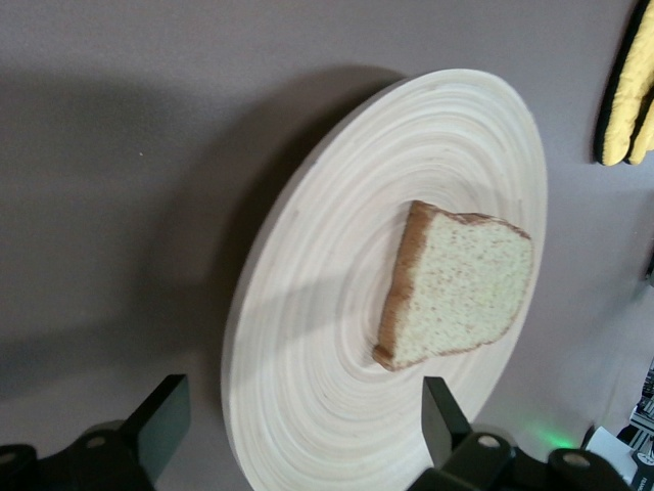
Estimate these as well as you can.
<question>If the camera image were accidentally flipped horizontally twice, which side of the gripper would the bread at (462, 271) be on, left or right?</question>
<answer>Right</answer>
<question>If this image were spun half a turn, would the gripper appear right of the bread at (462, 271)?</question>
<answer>Yes</answer>
